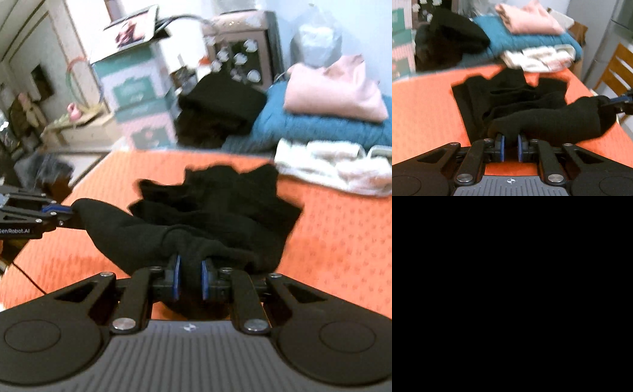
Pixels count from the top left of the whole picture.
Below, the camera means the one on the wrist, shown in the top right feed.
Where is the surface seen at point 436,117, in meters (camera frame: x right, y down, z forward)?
(-0.175, 0.046, 0.324)

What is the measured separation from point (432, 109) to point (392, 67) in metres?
0.199

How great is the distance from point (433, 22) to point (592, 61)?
124.9cm

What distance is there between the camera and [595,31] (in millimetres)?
1090

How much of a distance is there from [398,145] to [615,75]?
1.278 m

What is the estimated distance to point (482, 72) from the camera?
479 millimetres

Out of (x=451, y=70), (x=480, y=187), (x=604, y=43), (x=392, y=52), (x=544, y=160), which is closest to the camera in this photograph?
(x=480, y=187)

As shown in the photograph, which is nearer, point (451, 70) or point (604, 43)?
point (451, 70)

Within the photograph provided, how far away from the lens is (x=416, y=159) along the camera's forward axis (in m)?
0.067

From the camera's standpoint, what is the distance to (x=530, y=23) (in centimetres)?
45.5

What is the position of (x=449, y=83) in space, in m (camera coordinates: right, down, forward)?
(-0.179, -0.041, 0.416)

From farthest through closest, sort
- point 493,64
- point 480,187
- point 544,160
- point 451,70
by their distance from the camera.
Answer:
point 493,64, point 451,70, point 544,160, point 480,187

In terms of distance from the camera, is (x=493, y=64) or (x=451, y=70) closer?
(x=451, y=70)

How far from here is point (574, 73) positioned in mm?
991

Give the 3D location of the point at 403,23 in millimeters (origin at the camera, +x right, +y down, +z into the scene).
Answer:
(-290, -197, 301)

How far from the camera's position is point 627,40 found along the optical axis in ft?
3.832

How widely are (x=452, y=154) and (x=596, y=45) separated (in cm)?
137.4

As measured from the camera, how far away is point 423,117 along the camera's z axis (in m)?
0.315

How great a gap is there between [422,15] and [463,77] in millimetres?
560

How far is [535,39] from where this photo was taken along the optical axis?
1.597 ft

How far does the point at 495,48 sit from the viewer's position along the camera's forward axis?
462 millimetres

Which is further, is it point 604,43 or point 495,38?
point 604,43

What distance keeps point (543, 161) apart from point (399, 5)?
17.41 inches
